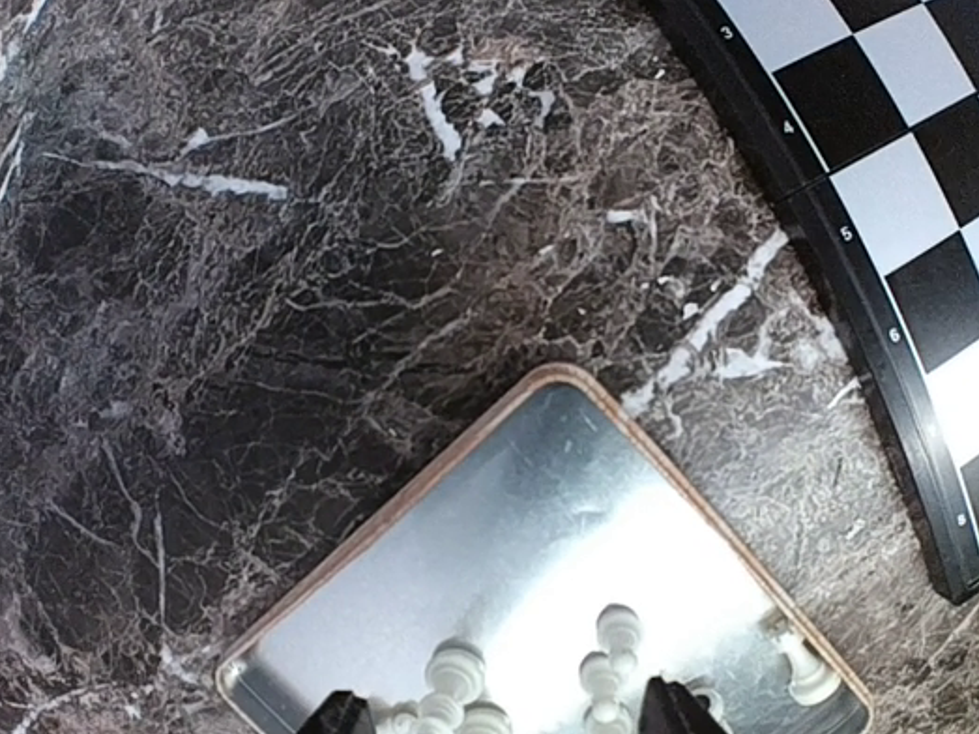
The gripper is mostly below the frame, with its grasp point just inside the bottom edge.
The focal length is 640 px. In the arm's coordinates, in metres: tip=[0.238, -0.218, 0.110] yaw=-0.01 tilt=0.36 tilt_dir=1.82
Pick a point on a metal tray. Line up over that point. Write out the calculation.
Metal tray: pixel (553, 515)
Going straight down, the gripper lands at: (536, 535)
Gap right in the image ≈ 0.005 m
Gap up in the image ≈ 0.006 m
Image right, in the arm's axes = (cos(yaw), sin(yaw)) = (cos(-0.01), sin(-0.01)) = (1.000, -0.010)
Image up, in the arm's axes = (-sin(yaw), cos(yaw)) = (0.010, 1.000)
Move = gap right × image right + gap up × image up = 0.005 × (1.000, -0.010) + 0.006 × (0.010, 1.000) = (0.005, 0.006) m
Goal = tip + move = (0.238, -0.218) + (0.005, 0.006) = (0.243, -0.212) m
Length of the move = √(0.005² + 0.006²) = 0.008 m
Lined up before the move (within 0.02 m)? 0.008 < 0.02, so yes
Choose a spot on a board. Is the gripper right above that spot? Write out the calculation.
Board: pixel (906, 79)
Going straight down, the gripper lands at: (536, 535)
Gap right in the image ≈ 0.114 m
Gap up in the image ≈ 0.134 m
Image right, in the arm's axes = (cos(yaw), sin(yaw)) = (cos(-0.01), sin(-0.01)) = (1.000, -0.010)
Image up, in the arm's axes = (-sin(yaw), cos(yaw)) = (0.010, 1.000)
Move = gap right × image right + gap up × image up = 0.114 × (1.000, -0.010) + 0.134 × (0.010, 1.000) = (0.115, 0.133) m
Goal = tip + move = (0.238, -0.218) + (0.115, 0.133) = (0.353, -0.085) m
Length of the move = √(0.115² + 0.133²) = 0.176 m
Lined up (within 0.02 m)? 0.176 ≥ 0.02, so no
